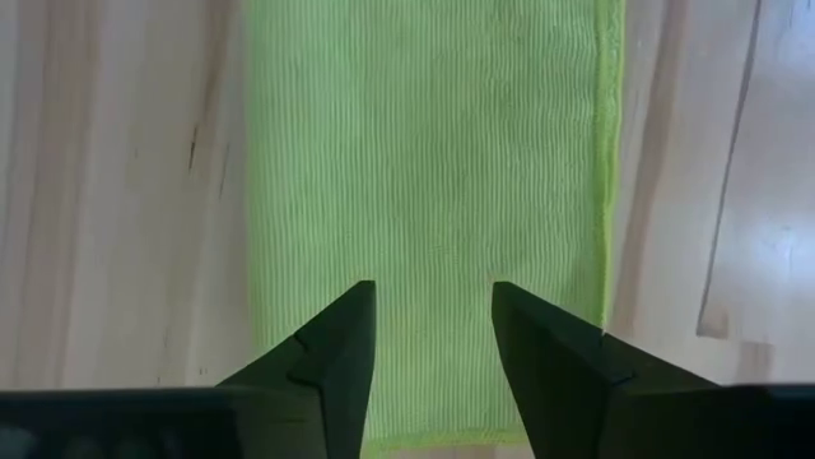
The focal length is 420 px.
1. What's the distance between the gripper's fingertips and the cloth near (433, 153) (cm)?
8.0
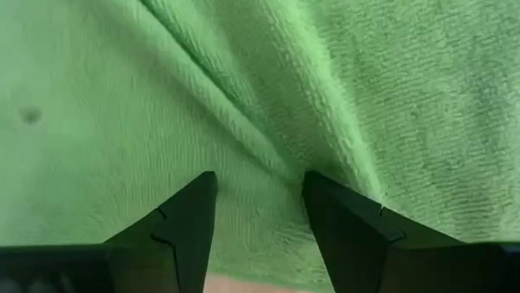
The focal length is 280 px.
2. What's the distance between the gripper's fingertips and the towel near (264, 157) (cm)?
1.4
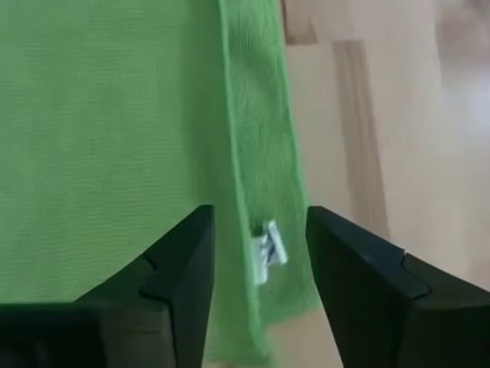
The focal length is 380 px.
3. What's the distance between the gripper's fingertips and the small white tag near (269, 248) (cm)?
7.7
